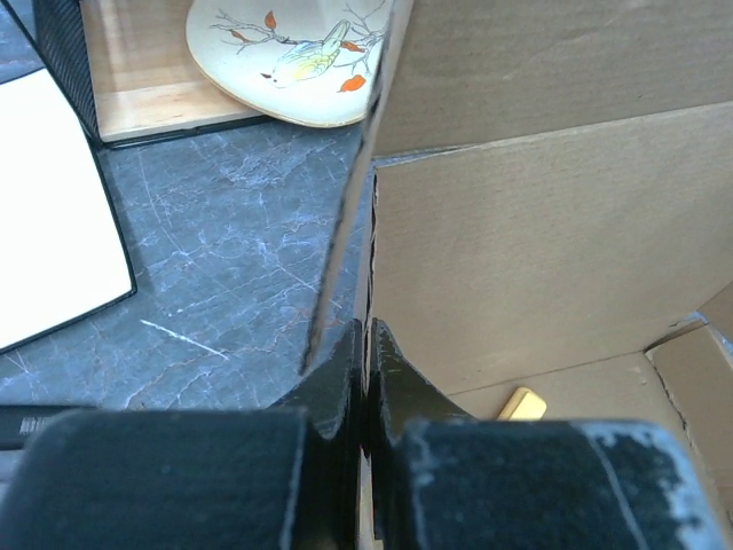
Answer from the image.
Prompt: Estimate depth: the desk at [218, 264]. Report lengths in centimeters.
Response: I'd say 33.7cm.

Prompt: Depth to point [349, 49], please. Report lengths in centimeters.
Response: I'd estimate 40.0cm.

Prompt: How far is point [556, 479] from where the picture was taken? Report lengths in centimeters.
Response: I'd estimate 3.1cm.

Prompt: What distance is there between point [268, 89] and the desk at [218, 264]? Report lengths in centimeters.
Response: The distance is about 15.0cm.

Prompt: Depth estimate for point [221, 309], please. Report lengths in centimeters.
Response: About 32.5cm.

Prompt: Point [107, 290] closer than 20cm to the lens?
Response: nope

